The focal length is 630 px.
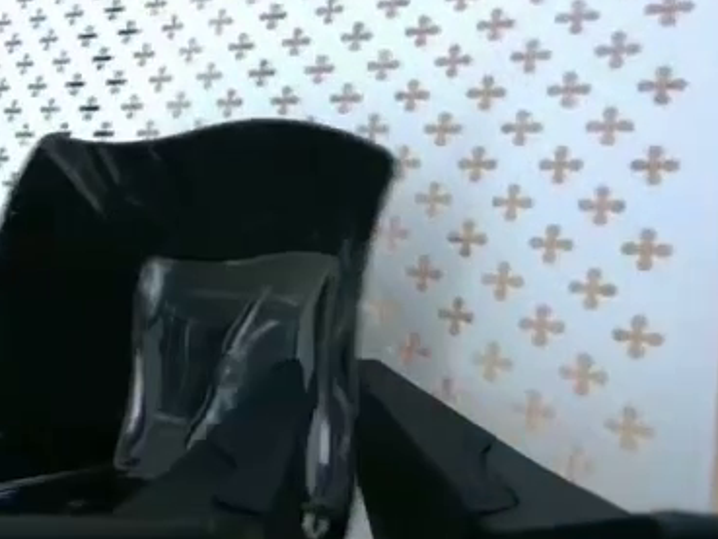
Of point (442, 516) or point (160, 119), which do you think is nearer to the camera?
point (442, 516)

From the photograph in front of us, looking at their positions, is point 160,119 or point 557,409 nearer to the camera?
point 557,409

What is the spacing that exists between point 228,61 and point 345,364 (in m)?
0.094

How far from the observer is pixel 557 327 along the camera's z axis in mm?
122

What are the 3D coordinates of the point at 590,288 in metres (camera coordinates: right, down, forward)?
(0.042, 0.004, 0.122)

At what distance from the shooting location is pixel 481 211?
132mm

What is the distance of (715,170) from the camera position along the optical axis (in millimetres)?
120

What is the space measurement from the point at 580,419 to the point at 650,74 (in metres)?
0.066

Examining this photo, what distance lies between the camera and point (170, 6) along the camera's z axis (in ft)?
0.575

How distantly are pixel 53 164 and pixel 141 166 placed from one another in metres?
0.024

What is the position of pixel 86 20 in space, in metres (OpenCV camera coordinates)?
(-0.084, -0.077, 0.185)

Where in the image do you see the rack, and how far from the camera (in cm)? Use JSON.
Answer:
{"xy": [524, 158], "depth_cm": 13.2}

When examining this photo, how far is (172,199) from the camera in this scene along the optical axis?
0.124 meters

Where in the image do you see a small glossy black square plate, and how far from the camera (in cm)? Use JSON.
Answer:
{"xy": [172, 296], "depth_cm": 13.1}

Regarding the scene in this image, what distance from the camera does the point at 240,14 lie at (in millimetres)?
166

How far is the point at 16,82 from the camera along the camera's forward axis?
18.8 cm

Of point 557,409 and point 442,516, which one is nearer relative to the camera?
point 442,516

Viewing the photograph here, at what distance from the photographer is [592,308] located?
12.1cm
